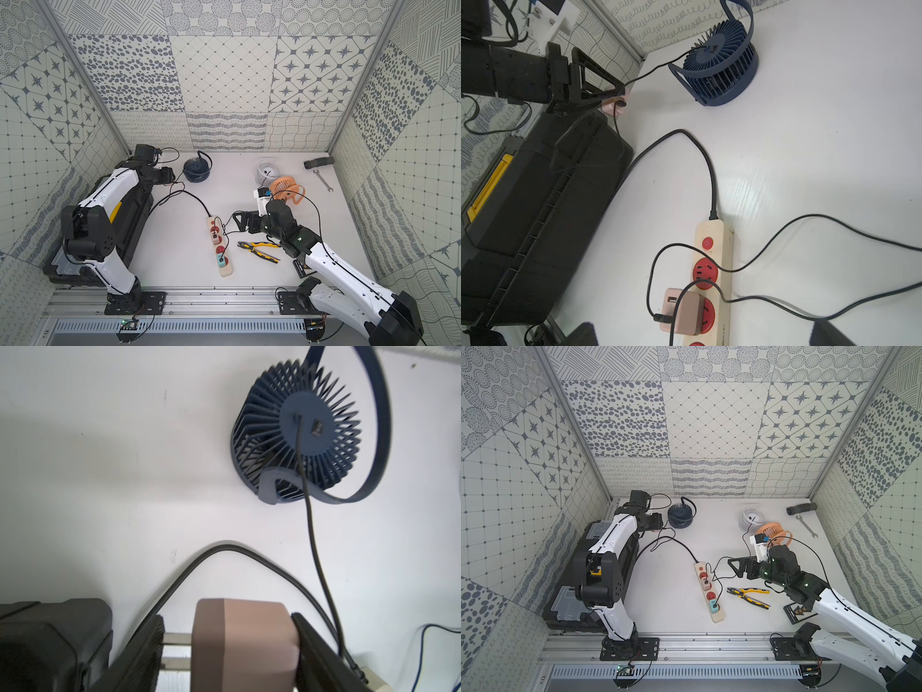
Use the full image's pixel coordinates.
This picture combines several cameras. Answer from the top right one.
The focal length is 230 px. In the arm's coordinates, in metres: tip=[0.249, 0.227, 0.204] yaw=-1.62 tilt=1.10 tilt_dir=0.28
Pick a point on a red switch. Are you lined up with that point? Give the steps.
Red switch: at (707, 244)
Where the gripper would land if lowered straight down: (805, 345)
Error right in the image: about -0.096 m
Error up in the image: about 0.110 m
Image right, in the arm's axes = (cos(yaw), sin(yaw)) = (cos(-1.62), sin(-1.62)) = (-0.049, -0.999)
Image up, in the arm's axes = (-sin(yaw), cos(yaw)) = (0.999, -0.049)
Move = error right * image right + error up * image up = -0.096 * (-0.049, -0.999) + 0.110 * (0.999, -0.049) = (0.115, 0.091) m
Goal = tip + move = (0.249, 0.227) + (0.115, 0.091) = (0.364, 0.318) m
Distance to move = sqrt(0.115^2 + 0.091^2) = 0.147 m
Lined up (within 0.02 m)? 0.147 >= 0.02, so no
